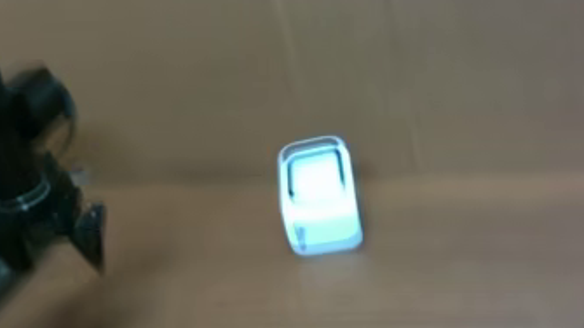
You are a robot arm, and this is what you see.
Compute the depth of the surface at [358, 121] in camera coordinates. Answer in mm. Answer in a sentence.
The surface at [358, 121] sits about 805 millimeters away.
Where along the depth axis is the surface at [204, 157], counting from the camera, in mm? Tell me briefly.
About 938 millimeters.
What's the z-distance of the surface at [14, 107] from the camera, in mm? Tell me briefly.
Close to 536 millimeters.
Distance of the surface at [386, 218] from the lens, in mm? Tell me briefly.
747 millimeters.
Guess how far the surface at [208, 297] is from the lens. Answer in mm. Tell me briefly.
Looks like 688 millimeters.
